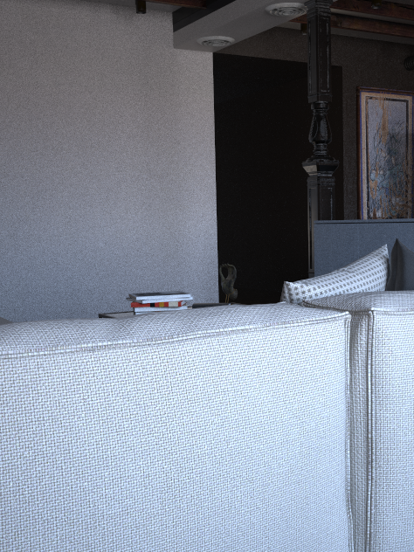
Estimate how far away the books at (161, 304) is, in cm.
372.3
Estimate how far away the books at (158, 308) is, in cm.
374.8
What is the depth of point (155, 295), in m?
3.733
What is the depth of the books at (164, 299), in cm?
374.2
